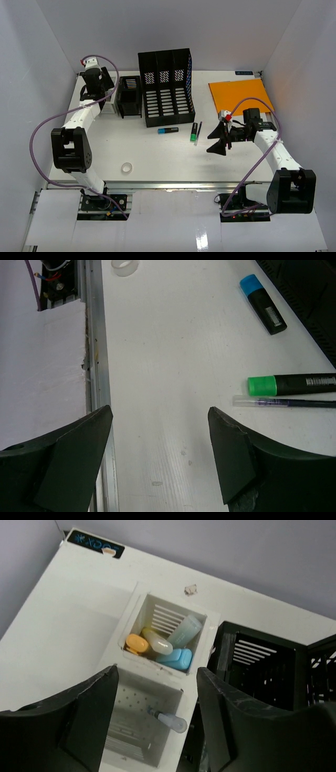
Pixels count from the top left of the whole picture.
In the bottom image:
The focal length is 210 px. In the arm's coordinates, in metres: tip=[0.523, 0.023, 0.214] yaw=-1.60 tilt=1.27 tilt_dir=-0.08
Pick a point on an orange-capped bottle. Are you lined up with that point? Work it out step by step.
Orange-capped bottle: at (138, 643)
Spot straight below the gripper: (142, 701)
Gap right in the picture ≈ -0.013 m
Gap up in the picture ≈ 0.044 m
Picture right, in the arm's axes = (cos(yaw), sin(yaw)) = (cos(-1.60), sin(-1.60)) = (-0.029, -1.000)
Picture up, in the arm's axes = (-sin(yaw), cos(yaw)) = (1.000, -0.029)
Move = gap right × picture right + gap up × picture up = -0.013 × (-0.029, -1.000) + 0.044 × (1.000, -0.029) = (0.044, 0.012) m
Target = tip + move = (0.523, 0.023) + (0.044, 0.012) = (0.567, 0.035) m
Length of the move = √(0.044² + 0.012²) = 0.046 m
Lined up (within 0.02 m)? 0.046 ≥ 0.02, so no
